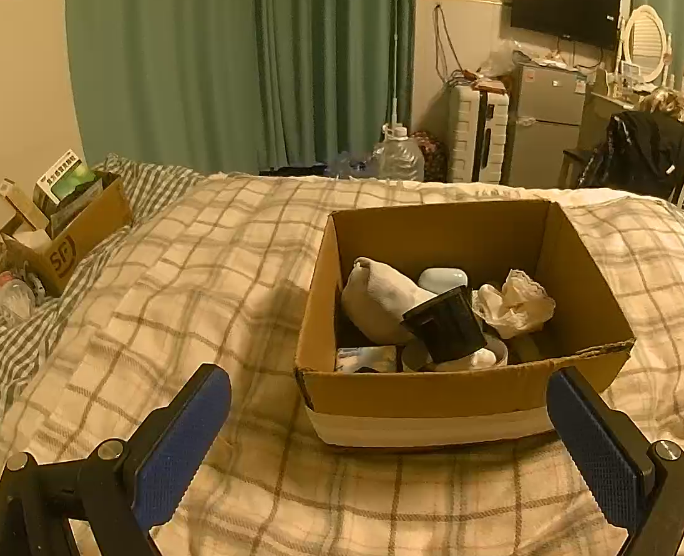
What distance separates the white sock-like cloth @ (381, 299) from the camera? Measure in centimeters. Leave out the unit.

31.2

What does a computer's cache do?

It keeps frequently used data close at hand so it can be accessed faster.

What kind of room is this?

A bedroom

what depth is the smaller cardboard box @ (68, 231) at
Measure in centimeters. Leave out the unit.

46.2

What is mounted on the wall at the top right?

A black flat-screen TV

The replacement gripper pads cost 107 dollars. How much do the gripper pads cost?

The gripper pads cost 107 dollars.

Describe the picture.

A gripper faces an open cardboard box of assorted items on a bed with checked covers, with green curtains, a suitcase and a small fridge behind.

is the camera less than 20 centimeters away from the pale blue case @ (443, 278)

Nope

